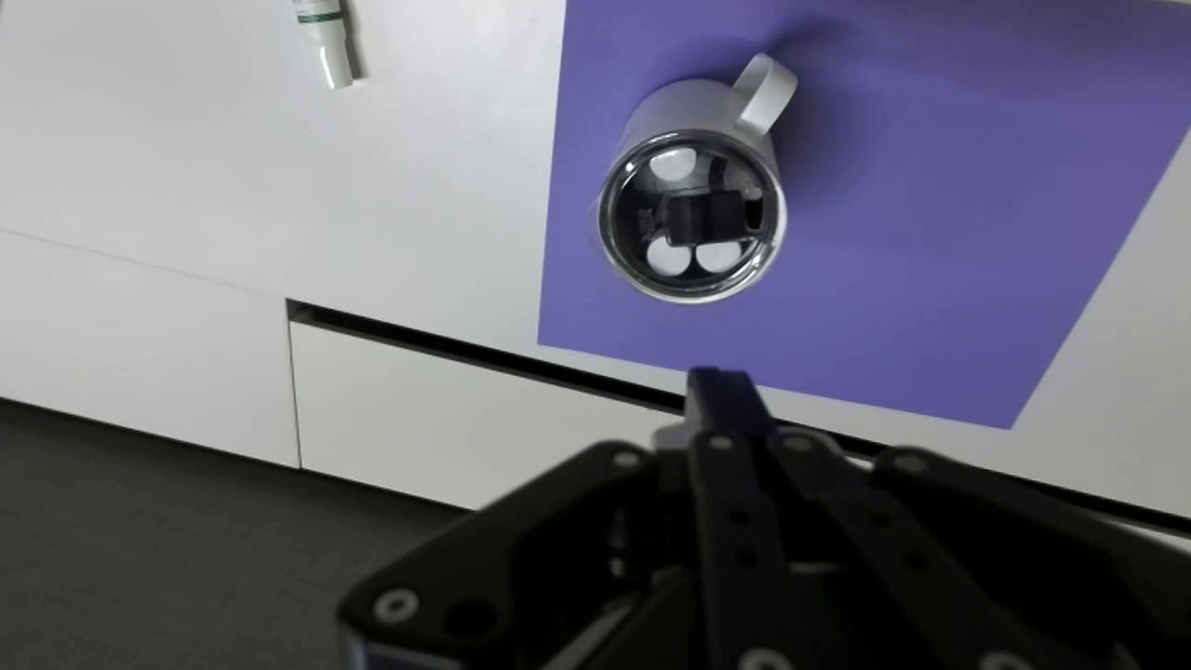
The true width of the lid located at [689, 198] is eight centimetres.
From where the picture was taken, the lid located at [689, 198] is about thirty-one centimetres away.
